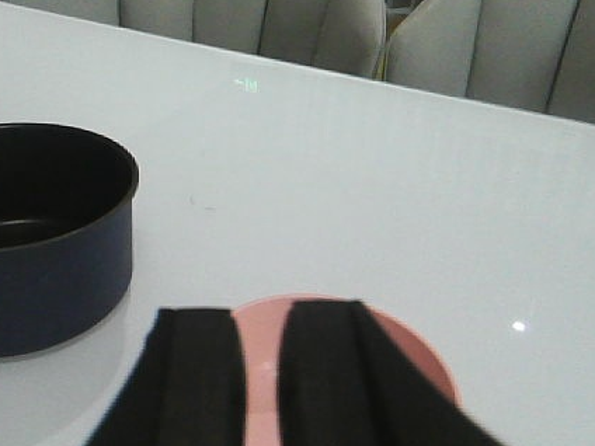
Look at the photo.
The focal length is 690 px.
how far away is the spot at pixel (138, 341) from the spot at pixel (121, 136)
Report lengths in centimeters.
31 centimeters
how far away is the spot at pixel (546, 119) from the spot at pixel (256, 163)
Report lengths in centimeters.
37 centimeters
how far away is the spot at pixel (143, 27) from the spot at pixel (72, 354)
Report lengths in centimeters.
90 centimeters
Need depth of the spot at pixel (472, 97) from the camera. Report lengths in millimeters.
1129 millimeters
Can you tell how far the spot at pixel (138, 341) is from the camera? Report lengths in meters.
0.45 meters
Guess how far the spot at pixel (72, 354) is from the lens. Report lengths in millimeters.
432 millimeters
